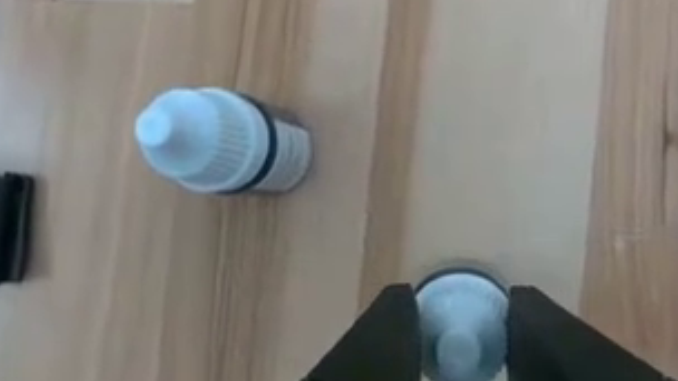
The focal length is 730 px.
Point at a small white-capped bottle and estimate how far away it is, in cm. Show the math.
Pixel: (221, 143)
Edges: (223, 90), (223, 192)
Size in the image = 192 - 90 = 102 px
Real size ≈ 1.7 cm
Distance from the camera = focal length × real size / size in the image = 730 × 1.7 / 102 = 12.2 cm
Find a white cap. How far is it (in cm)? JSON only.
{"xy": [460, 295], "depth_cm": 10.7}
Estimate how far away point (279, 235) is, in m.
0.154
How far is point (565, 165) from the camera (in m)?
0.142
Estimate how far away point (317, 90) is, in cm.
15.3
